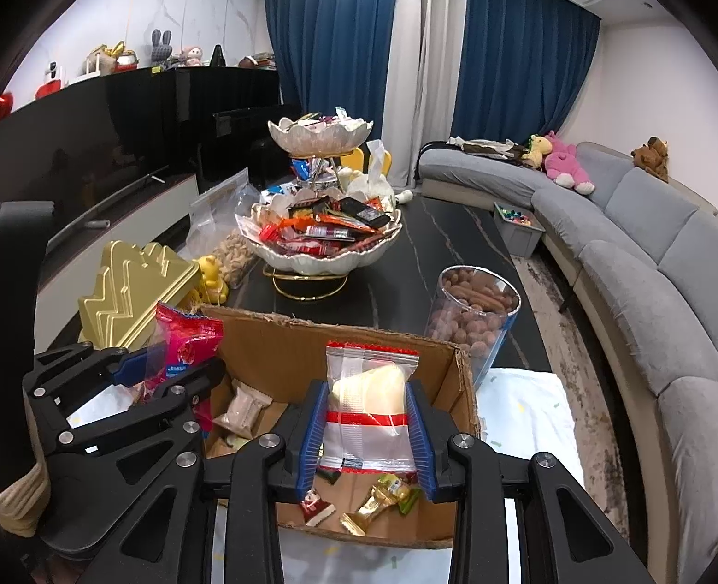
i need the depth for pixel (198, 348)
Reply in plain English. The distance between the lens and pixel (198, 348) is 132 millimeters.
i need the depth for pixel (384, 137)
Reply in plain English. The distance between the lens and pixel (384, 137) is 2164 millimeters.
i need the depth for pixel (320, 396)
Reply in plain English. The distance between the lens and pixel (320, 396) is 99 millimeters.
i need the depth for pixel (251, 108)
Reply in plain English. The distance between the lens and pixel (251, 108) is 1501 millimeters.
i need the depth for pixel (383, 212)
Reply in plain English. The distance between the lens and pixel (383, 212) is 491 millimeters.
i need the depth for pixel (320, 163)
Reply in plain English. The distance between the lens and pixel (320, 163) is 796 millimeters.
